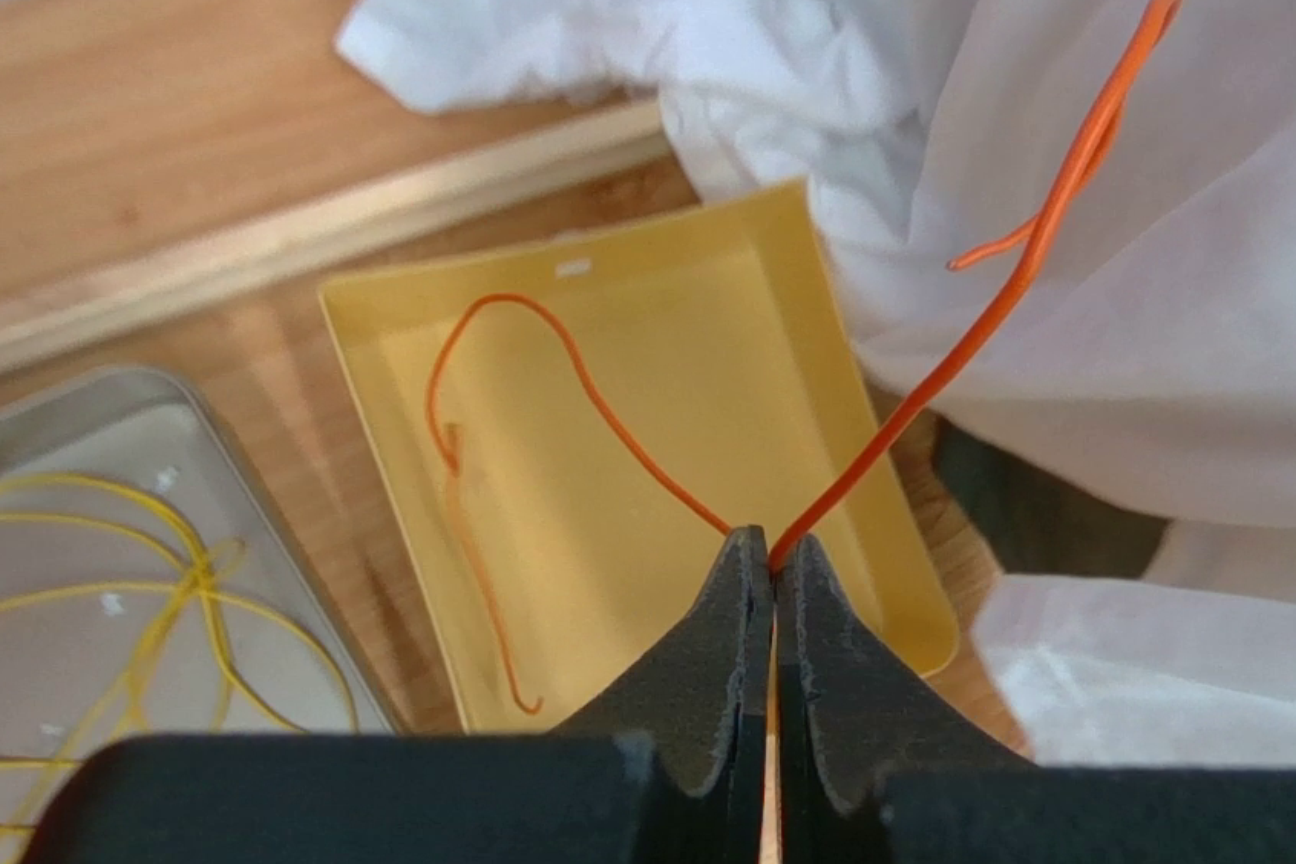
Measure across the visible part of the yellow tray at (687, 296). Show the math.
Physical size ≈ 18.3 cm
Edge pixels: (398, 517), (856, 371)
Apparent size = √((856 - 398)² + (517 - 371)²) = 481 px
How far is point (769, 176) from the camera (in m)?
0.395
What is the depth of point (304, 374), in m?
0.380
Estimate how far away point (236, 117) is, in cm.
39.2
